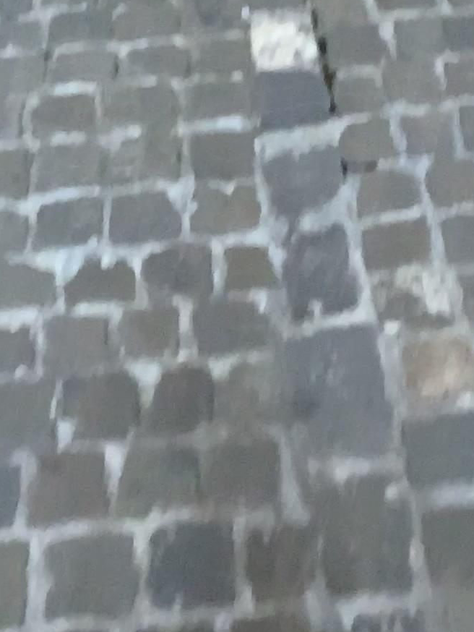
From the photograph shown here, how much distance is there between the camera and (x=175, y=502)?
4.35 ft

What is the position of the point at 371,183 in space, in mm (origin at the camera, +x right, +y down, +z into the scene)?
(188, -187, 1592)

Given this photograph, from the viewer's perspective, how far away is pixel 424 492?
4.26 feet

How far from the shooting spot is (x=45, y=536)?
131cm

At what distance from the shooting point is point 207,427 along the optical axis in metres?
1.38

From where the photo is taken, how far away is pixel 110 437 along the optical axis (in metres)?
1.38

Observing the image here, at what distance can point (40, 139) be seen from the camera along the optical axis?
1.71m

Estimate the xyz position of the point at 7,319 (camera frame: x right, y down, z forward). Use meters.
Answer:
(-0.30, 0.00, 1.51)

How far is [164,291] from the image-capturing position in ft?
4.97

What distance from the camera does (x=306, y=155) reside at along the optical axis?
5.39ft

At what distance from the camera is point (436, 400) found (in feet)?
4.48
